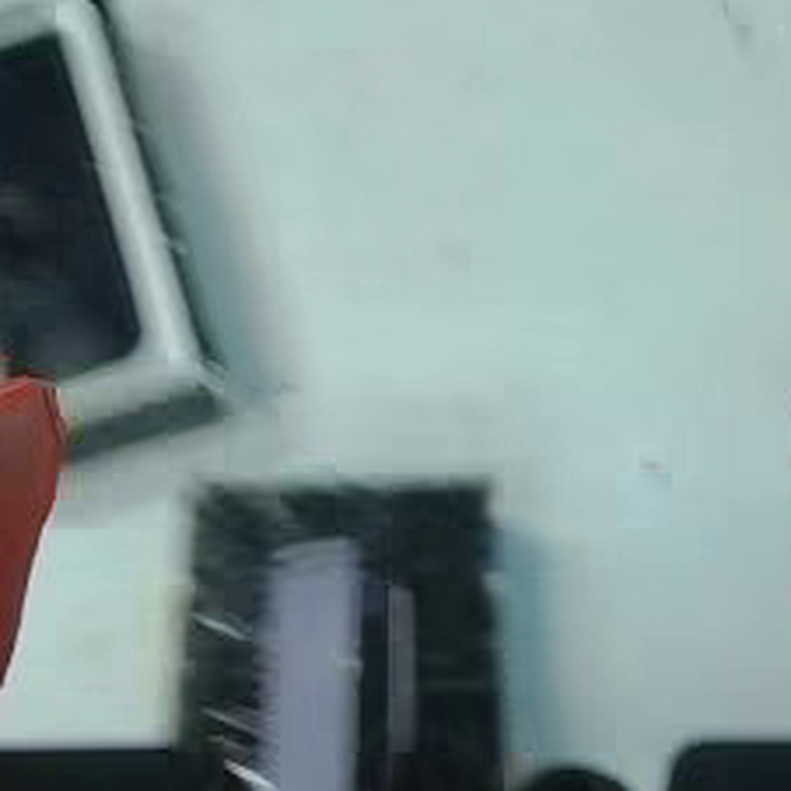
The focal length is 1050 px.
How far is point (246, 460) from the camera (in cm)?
20.7
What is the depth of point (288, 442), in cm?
20.9
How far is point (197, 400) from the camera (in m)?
0.197
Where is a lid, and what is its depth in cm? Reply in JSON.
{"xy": [341, 670], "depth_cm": 16.6}
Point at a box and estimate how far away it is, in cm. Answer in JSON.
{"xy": [54, 246], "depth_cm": 19.8}
